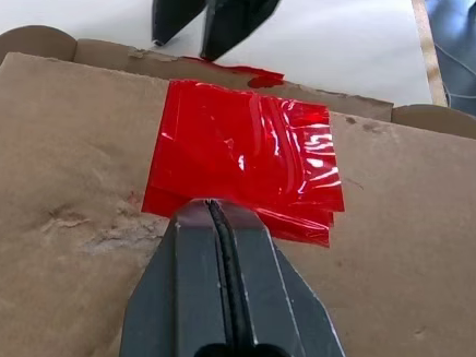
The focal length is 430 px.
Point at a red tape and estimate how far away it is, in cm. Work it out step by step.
Position in the image: (246, 157)
Edge pixels: (156, 144), (340, 178)
Apparent span = sqrt((340 - 156)^2 + (178 - 144)^2) = 187 px
Real span ≈ 4.9 cm
Distance = focal length * real span / apparent span = 430 * 4.9 / 187 = 11.3 cm
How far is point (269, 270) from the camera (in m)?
0.067
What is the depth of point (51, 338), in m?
0.086
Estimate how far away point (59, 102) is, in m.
0.119
